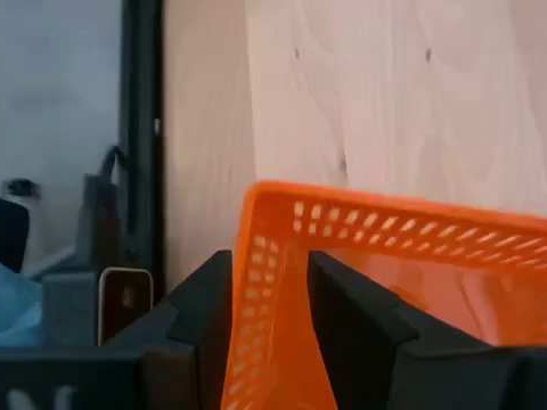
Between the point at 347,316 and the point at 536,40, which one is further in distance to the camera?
the point at 536,40

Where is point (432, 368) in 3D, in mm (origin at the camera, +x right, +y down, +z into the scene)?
(22, 23, 53)

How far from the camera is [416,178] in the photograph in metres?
0.201

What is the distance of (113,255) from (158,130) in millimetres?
94

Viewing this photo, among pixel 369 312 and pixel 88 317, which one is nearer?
pixel 369 312

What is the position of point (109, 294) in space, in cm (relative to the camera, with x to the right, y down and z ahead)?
(-6.8, 3.7, 14.7)

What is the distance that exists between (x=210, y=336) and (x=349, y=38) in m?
0.205

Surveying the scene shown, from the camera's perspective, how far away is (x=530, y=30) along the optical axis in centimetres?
21.3

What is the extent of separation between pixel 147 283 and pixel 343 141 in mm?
128

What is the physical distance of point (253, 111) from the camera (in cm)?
21.5

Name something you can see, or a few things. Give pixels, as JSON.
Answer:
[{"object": "wall", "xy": [271, 244]}]

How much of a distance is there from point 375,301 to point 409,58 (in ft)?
0.596

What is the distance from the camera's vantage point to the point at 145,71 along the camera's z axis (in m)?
0.227

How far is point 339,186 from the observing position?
0.203 metres

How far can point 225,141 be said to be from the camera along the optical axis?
0.702 ft

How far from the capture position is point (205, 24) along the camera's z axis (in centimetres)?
23.1

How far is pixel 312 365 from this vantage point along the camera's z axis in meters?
0.182

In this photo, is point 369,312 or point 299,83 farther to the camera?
point 299,83
